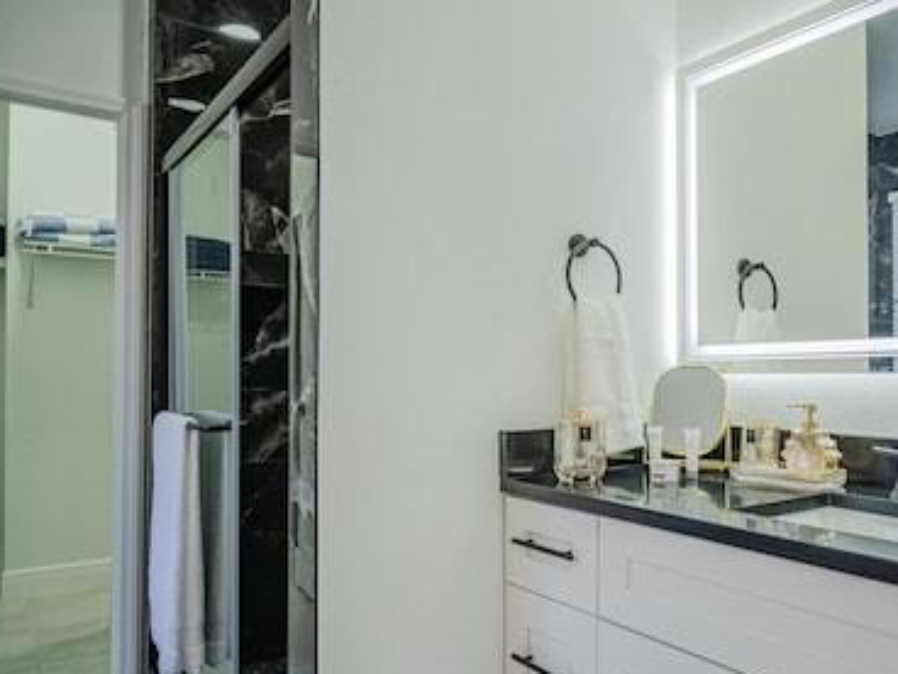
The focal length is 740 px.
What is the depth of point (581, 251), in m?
1.80
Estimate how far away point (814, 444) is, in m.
1.62
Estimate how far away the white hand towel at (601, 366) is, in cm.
174.4
